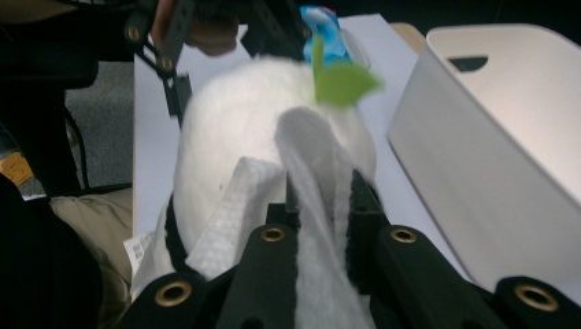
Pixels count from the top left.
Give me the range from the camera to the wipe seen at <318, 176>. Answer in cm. approximately 9.3 cm
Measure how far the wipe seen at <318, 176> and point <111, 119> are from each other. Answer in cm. approximately 146.3 cm
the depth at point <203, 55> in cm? approximately 50.2 cm
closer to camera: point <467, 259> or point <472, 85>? point <467, 259>
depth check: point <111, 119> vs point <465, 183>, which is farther point <111, 119>
